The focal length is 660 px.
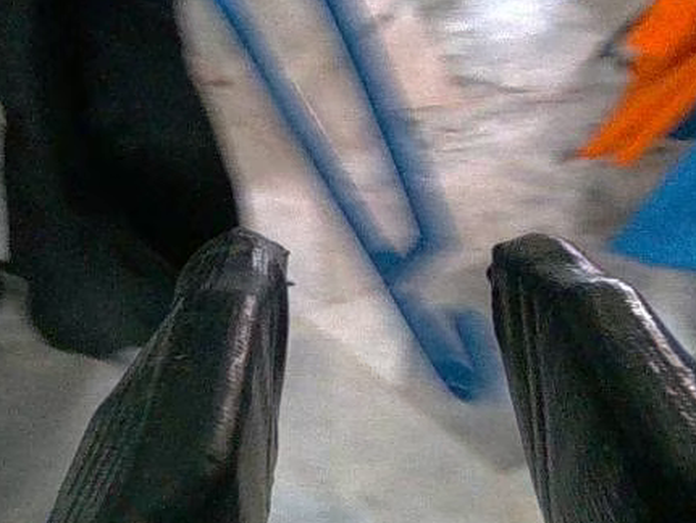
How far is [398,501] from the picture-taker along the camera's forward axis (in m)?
0.822

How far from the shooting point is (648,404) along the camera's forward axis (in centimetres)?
6.1

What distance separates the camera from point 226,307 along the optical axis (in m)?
0.072

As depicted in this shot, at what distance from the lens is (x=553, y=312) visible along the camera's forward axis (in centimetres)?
7.6

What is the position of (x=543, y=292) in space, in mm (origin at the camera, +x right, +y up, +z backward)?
(24, -4, -80)

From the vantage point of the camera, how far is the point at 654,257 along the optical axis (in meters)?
0.969

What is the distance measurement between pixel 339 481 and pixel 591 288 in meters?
0.781

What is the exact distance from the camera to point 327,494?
796 mm

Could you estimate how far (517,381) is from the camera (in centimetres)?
9.3

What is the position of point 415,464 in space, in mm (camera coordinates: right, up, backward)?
(87, -259, -848)

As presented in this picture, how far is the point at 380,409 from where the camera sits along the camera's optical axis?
0.859m

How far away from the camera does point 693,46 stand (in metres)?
0.825

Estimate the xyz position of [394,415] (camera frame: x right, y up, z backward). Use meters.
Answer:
(0.061, -0.201, -0.862)
